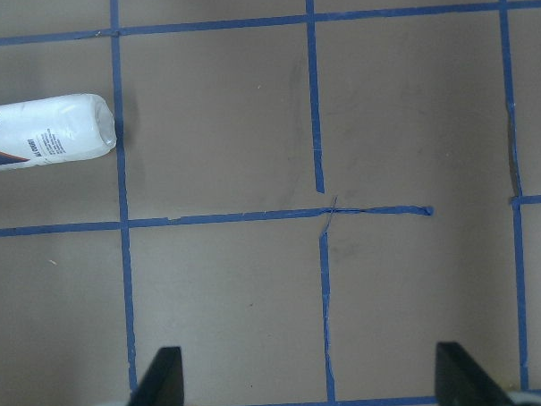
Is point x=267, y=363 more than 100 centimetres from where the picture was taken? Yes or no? no
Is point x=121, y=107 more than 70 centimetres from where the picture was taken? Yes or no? no
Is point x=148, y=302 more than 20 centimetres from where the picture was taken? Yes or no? yes
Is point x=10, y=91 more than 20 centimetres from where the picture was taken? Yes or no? yes
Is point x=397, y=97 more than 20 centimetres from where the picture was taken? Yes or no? yes
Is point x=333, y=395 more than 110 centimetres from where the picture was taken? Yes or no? no
